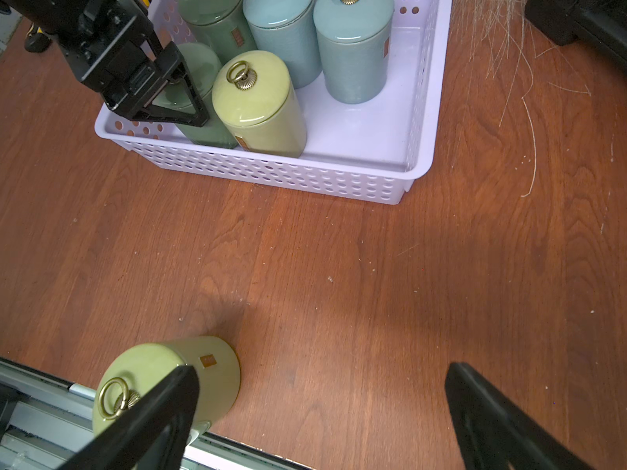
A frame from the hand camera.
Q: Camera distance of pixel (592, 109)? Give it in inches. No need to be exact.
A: 11 in
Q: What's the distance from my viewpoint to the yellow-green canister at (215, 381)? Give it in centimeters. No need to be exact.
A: 23 cm
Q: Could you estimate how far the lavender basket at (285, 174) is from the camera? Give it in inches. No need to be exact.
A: 11 in
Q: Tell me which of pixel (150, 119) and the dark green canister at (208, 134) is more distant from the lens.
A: The dark green canister at (208, 134)
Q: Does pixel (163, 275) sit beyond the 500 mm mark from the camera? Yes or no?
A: No
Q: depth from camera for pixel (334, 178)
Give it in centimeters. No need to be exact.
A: 25 cm
